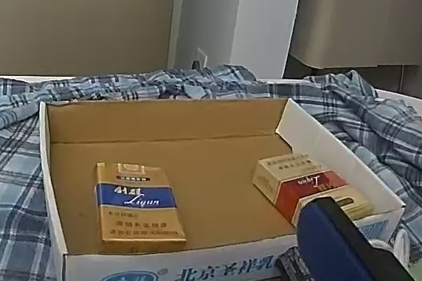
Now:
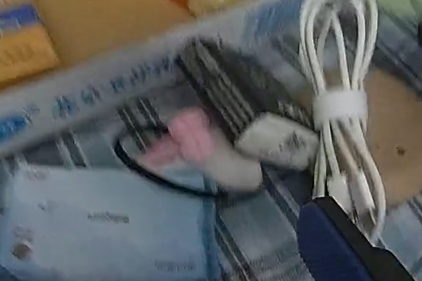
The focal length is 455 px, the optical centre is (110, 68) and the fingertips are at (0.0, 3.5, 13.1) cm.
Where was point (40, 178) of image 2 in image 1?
out of view
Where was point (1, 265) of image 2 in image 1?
out of view
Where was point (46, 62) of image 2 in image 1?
[176, 239]
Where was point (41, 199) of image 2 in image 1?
out of view
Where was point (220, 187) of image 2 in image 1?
out of view
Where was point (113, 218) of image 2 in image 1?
out of view
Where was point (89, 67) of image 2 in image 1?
[210, 251]
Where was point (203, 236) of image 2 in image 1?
out of view
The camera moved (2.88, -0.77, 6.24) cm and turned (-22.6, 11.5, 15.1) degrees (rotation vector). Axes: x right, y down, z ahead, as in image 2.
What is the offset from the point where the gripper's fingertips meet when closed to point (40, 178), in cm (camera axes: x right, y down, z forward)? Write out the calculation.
Same point in image 1: out of view, so can't triangulate
Estimated depth ≈ 16.9 cm
Right of the camera ≈ -2.7 cm
Down from the camera ≈ 4.2 cm
From the fingertips = (right, down, depth) − fingertips = (-2.7, 4.2, 16.9) − (0.0, 3.5, 13.1) = (-2.7, 0.7, 3.8) cm
Between the fingers? no
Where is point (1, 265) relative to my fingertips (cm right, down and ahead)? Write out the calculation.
Same point in image 1: out of view, so can't triangulate
Estimated depth ≈ 15.0 cm
Right of the camera ≈ -3.9 cm
Down from the camera ≈ 7.1 cm
From the fingertips = (right, down, depth) − fingertips = (-3.9, 7.1, 15.0) − (0.0, 3.5, 13.1) = (-3.9, 3.6, 1.9) cm
Between the fingers? no
